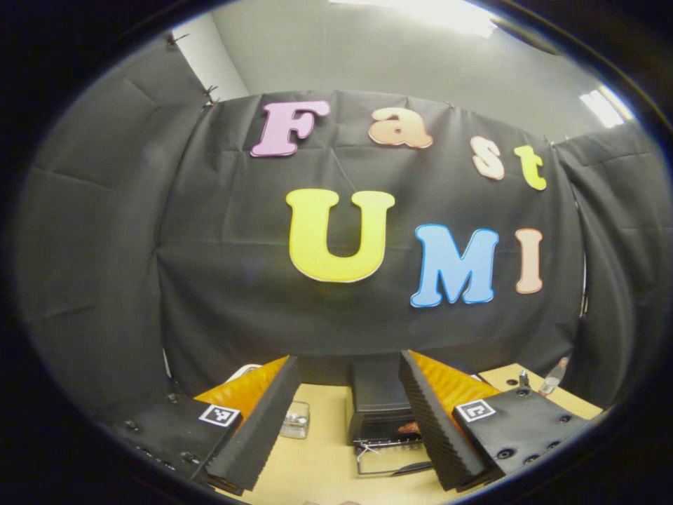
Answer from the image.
measured depth of the oven seen at x=376, y=403: 35cm.
viewer distance to the point at x=443, y=268: 71cm.
3D dist the oven seen at x=376, y=403 to the point at x=444, y=348: 46cm.
the point at x=212, y=153 ↔ the point at x=443, y=268 distance: 102cm.
viewer distance to the point at x=212, y=153: 73cm.
depth to the point at x=291, y=170: 73cm.
3D dist the point at x=208, y=275 to the point at x=407, y=175: 80cm.
camera range to the point at x=407, y=175: 73cm.
